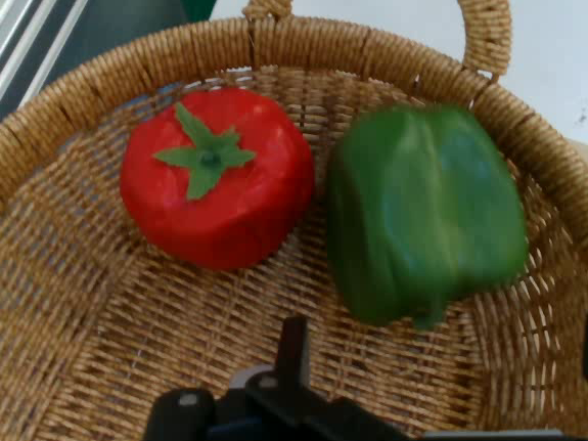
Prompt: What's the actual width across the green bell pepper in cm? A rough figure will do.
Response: approximately 7 cm

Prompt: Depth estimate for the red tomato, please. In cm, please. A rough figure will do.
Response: approximately 24 cm

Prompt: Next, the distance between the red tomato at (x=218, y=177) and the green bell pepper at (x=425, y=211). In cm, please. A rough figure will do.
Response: approximately 8 cm

